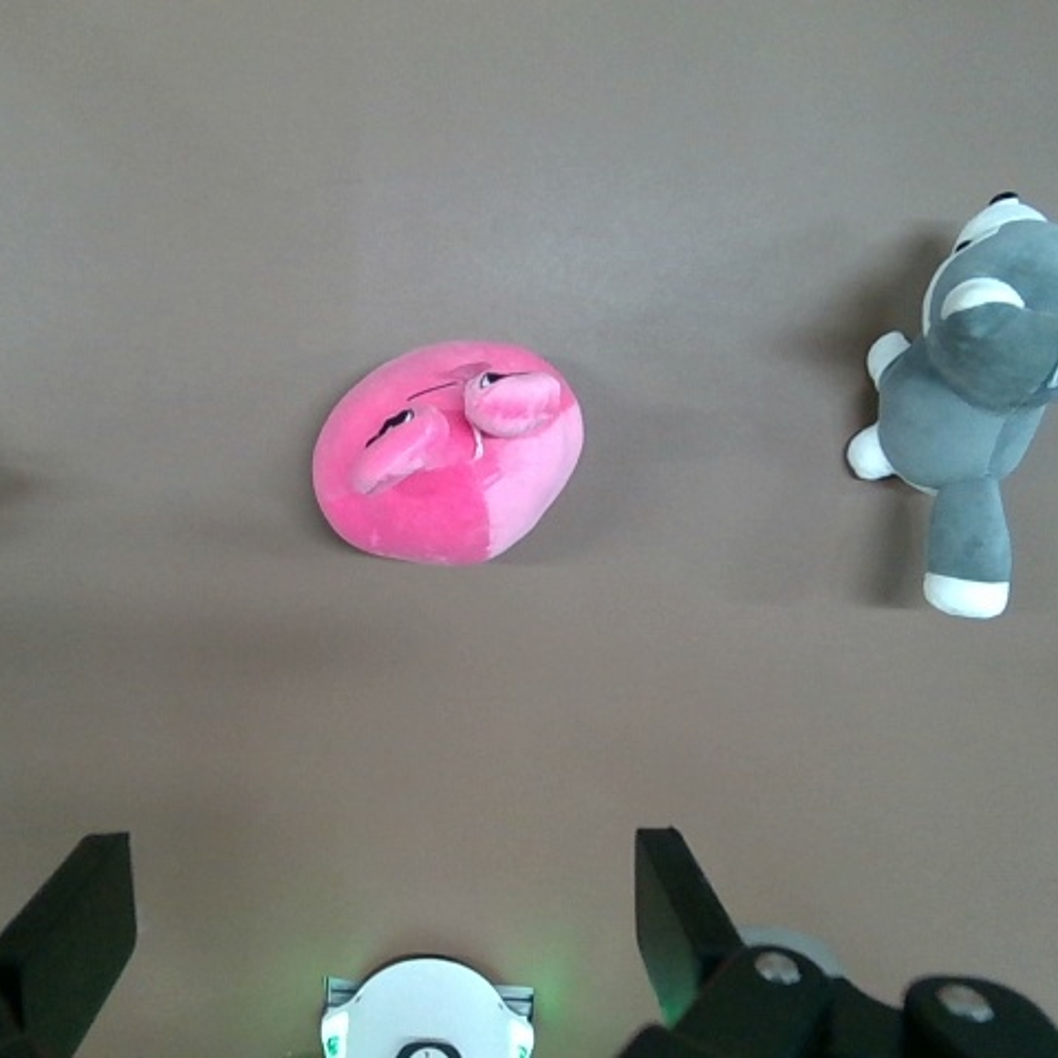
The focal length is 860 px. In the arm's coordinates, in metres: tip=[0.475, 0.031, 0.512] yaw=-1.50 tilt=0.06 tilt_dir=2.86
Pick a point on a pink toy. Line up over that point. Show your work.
Pink toy: pixel (452, 446)
Spot straight below the gripper: (431, 519)
Error right in the image ≈ 0.015 m
Error up in the image ≈ 0.049 m
Image right, in the arm's axes = (cos(yaw), sin(yaw)) = (cos(-1.50), sin(-1.50)) = (0.071, -0.997)
Image up, in the arm's axes = (-sin(yaw), cos(yaw)) = (0.997, 0.071)
Move = error right × image right + error up × image up = 0.015 × (0.071, -0.997) + 0.049 × (0.997, 0.071) = (0.050, -0.011) m
New position = tip + move = (0.475, 0.031) + (0.050, -0.011) = (0.525, 0.020) m
Distance to move = √(0.050² + (-0.011)²) = 0.051 m
Lined up already (within 0.02 m)? 0.051 ≥ 0.02, so no
